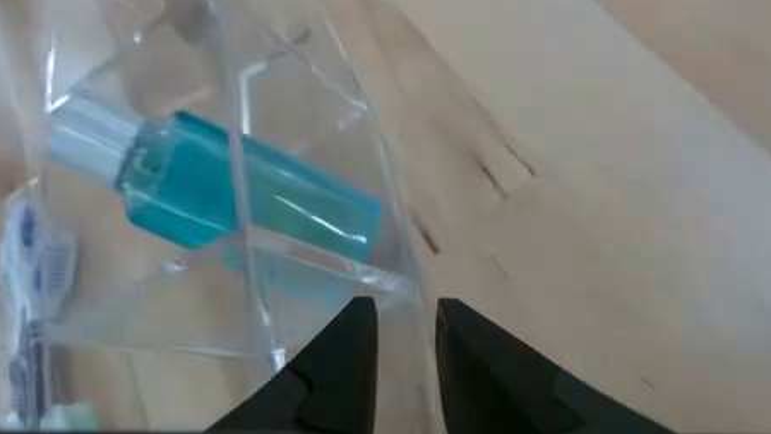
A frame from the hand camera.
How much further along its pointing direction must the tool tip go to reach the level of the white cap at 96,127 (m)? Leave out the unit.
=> 0.051
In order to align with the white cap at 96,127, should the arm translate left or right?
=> left
